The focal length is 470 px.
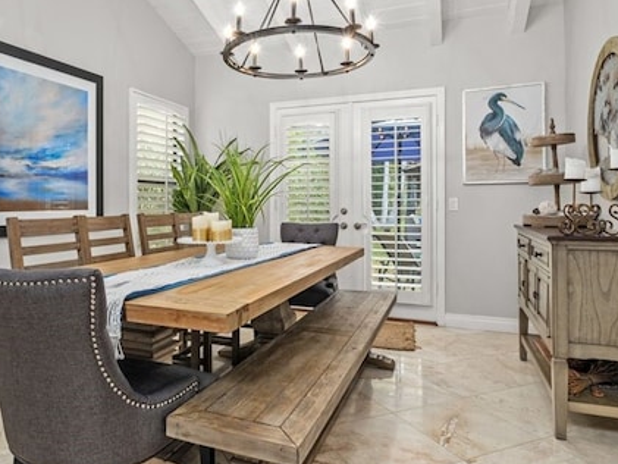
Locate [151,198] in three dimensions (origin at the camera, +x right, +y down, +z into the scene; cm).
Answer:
(-150, -32, 434)

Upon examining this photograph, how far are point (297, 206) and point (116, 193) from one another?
5.80 feet

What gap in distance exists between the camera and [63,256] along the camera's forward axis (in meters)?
3.27

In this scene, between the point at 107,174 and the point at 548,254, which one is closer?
the point at 548,254

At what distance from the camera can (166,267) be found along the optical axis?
7.04ft

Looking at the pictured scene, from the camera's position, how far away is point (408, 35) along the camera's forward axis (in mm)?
4400

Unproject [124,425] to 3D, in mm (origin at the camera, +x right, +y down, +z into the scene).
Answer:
(-535, 553, 1343)

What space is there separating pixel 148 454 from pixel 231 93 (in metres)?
4.14

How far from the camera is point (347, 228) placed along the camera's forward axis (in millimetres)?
4667

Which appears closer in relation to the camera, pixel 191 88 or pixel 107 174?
pixel 107 174

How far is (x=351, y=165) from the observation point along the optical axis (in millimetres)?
4634

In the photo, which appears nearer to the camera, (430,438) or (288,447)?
(288,447)

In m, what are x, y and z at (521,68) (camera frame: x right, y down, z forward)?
(1.78, -1.40, 4.14)

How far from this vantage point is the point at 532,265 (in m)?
2.91

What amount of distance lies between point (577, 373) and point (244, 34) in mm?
2406

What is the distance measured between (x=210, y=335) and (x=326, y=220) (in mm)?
2296

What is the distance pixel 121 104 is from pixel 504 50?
10.9ft

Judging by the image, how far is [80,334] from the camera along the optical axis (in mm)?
1190

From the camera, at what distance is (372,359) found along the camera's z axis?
3.22 meters

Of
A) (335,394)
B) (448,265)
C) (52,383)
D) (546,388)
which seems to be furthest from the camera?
(448,265)

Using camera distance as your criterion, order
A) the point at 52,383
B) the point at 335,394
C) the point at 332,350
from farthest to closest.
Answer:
the point at 332,350 → the point at 335,394 → the point at 52,383

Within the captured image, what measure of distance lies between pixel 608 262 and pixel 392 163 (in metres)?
2.45

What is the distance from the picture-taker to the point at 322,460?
2.08 metres
